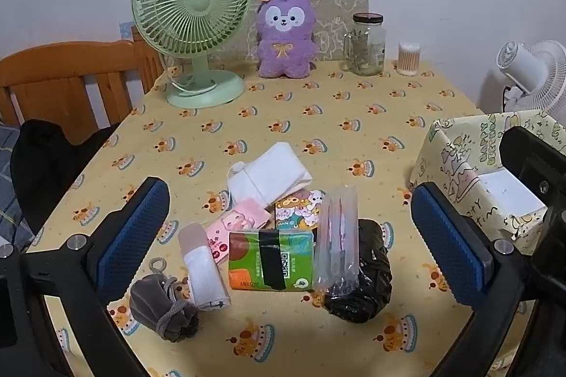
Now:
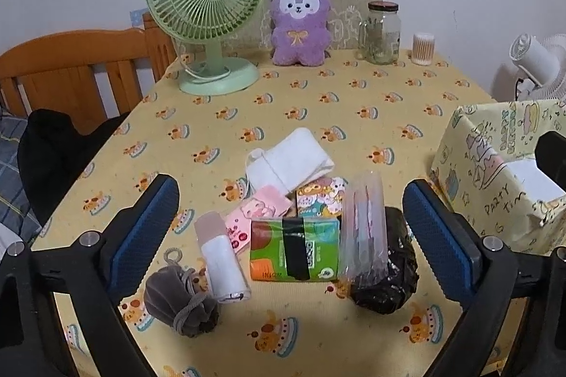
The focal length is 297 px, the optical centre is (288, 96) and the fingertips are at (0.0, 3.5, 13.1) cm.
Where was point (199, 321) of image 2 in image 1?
[179, 326]
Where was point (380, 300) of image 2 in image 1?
[352, 310]
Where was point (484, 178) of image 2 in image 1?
[458, 192]
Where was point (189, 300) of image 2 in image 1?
[170, 306]
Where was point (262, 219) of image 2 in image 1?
[240, 231]
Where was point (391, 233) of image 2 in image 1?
[365, 245]
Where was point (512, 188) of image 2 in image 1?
[484, 203]
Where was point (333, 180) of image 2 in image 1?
[311, 193]
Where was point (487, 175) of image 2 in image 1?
[461, 189]
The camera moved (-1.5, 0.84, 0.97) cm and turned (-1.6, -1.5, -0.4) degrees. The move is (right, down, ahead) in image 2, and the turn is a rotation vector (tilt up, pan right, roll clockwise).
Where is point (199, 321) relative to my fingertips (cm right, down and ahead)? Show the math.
Same point in image 1: (179, 326)
Lens distortion: too large to triangulate
Depth ≈ 15.7 cm
Right of the camera ≈ -6.3 cm
Down from the camera ≈ 15.9 cm
Offset = (right, down, depth) − fingertips = (-6.3, 15.9, 15.7) − (0.0, 3.5, 13.1) = (-6.3, 12.4, 2.6) cm
If I closed now, would that point be between the fingertips? no
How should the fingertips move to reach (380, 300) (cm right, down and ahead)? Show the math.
Same point in image 1: (352, 310)
Lens distortion: too large to triangulate
Depth ≈ 17.4 cm
Right of the camera ≈ 6.8 cm
Down from the camera ≈ 15.2 cm
Offset = (right, down, depth) − fingertips = (6.8, 15.2, 17.4) − (0.0, 3.5, 13.1) = (6.8, 11.7, 4.3) cm
If I closed now, would that point be between the fingertips? no
